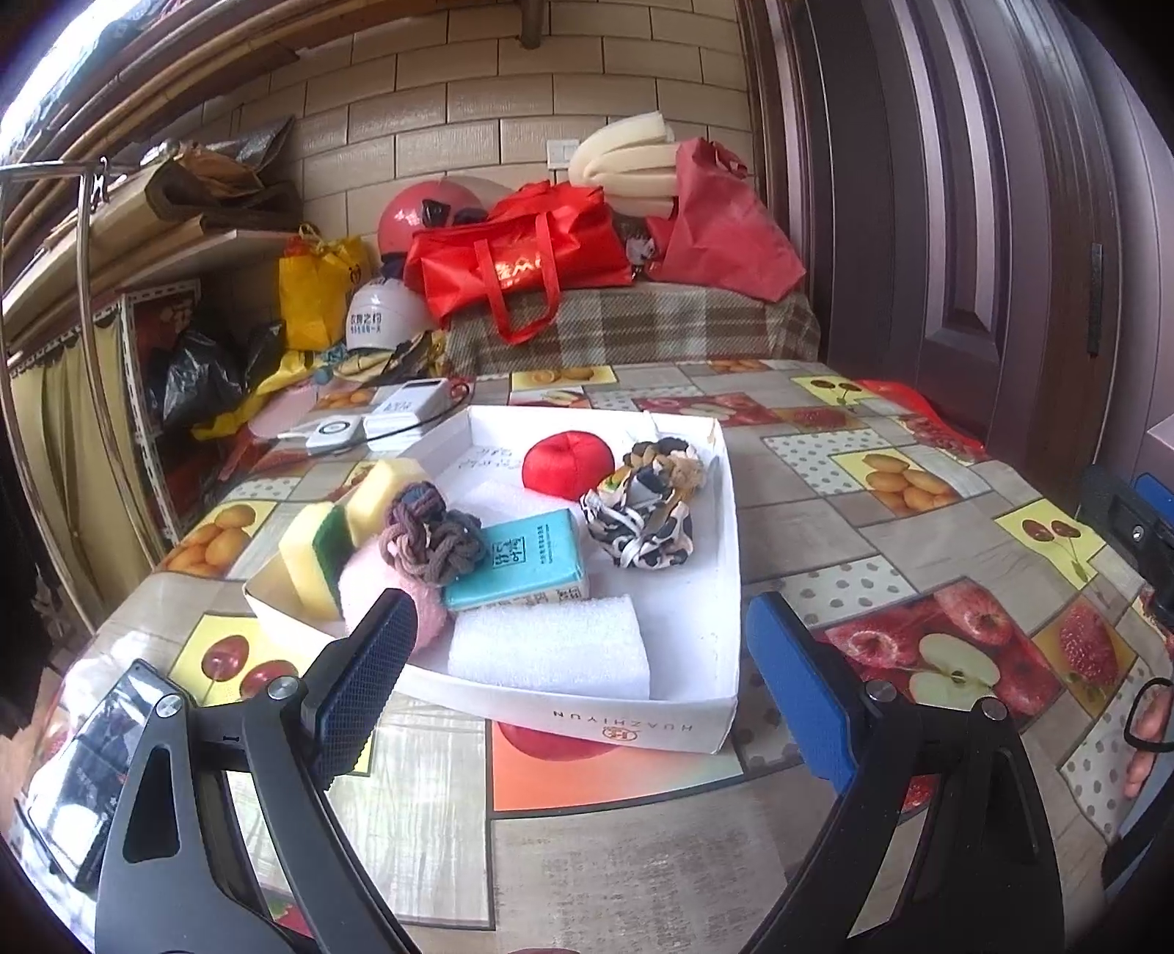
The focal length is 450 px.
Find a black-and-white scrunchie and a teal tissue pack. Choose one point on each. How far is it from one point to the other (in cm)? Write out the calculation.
Black-and-white scrunchie: pixel (637, 524), depth ≈ 25.6 cm
Teal tissue pack: pixel (518, 561), depth ≈ 22.3 cm
Difference across the image ≈ 6.6 cm
Depth difference = 25.6 − 22.3 = 3.3 cm
Distance = √(difference across the image² + depth difference²) = √(6.6² + 3.3²) = 7.4 cm
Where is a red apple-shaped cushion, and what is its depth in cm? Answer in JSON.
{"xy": [569, 462], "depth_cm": 30.8}
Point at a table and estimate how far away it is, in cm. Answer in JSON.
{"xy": [800, 524], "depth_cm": 30.9}
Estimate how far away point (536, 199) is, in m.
0.74
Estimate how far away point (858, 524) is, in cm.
30.3
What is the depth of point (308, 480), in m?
0.40
